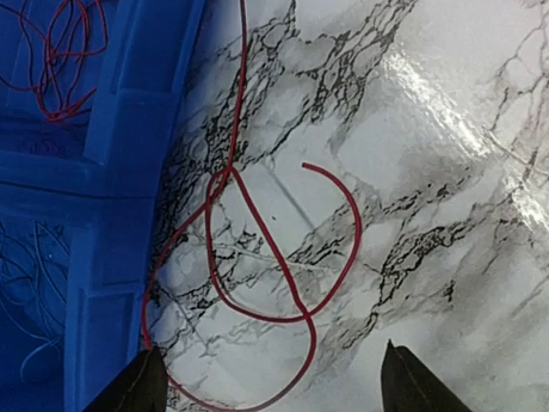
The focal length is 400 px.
Operator: Is the blue bin at [104, 161] found on the right side of the jaws from the camera's view? Format: JSON
Robot: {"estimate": false}
Operator: How much farther forward along the tool axis is the blue bin at [104, 161] than the fingertips in metres? Format: JSON
Robot: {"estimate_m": 0.064}
Operator: Compute the up-down displacement of the blue bin at [104, 161] from the gripper's pointing axis in the end effector's frame. Use metres. Format: JSON Use signs: + is down.
Robot: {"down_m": -0.029}
